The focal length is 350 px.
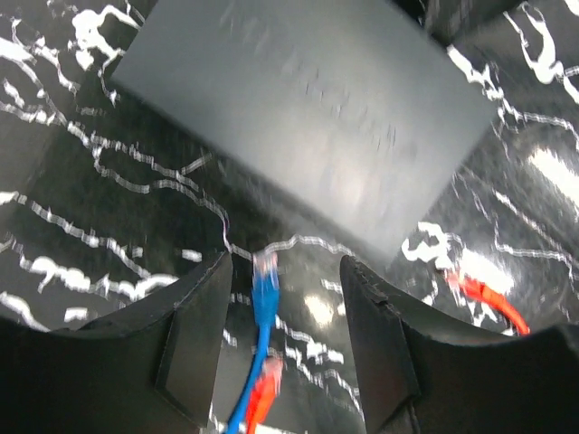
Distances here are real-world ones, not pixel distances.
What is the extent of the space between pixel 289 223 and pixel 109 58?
0.395 ft

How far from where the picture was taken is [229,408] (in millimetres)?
217

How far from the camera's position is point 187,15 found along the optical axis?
0.150m

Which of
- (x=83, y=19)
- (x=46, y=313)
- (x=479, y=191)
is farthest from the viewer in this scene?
(x=479, y=191)

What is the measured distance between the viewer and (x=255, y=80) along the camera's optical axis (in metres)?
0.155

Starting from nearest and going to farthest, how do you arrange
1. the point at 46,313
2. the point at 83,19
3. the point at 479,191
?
the point at 83,19
the point at 46,313
the point at 479,191

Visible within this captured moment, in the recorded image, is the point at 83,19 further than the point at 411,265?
No

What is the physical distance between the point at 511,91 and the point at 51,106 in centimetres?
24.8

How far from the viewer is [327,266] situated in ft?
0.683

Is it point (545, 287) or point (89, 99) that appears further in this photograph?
point (545, 287)

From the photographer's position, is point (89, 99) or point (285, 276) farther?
point (285, 276)

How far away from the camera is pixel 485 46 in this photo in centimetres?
19.7

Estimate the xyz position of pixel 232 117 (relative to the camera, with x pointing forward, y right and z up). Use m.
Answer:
(0.157, -0.026, 0.046)

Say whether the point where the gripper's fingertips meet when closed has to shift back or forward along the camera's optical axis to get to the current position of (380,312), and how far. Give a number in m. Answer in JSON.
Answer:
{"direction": "back", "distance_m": 0.057}

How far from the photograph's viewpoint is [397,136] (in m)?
0.171

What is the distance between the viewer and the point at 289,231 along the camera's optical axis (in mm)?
200

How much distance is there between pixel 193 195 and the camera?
7.30 inches

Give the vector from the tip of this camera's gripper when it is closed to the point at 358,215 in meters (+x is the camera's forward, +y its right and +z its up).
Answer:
(0.029, 0.036, 0.022)

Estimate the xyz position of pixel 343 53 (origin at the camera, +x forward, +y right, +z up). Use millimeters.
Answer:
(158, 24, 75)

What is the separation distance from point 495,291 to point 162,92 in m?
0.233

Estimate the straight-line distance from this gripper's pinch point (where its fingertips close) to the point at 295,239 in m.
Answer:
0.053

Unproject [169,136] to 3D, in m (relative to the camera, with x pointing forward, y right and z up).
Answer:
(0.177, -0.061, 0.042)

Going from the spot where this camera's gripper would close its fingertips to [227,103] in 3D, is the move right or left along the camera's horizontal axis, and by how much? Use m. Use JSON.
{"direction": "left", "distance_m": 0.026}

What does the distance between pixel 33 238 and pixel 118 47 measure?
103 mm

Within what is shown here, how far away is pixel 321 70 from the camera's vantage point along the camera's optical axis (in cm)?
15.9

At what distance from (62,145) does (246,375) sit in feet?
0.531

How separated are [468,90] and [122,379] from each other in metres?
0.188
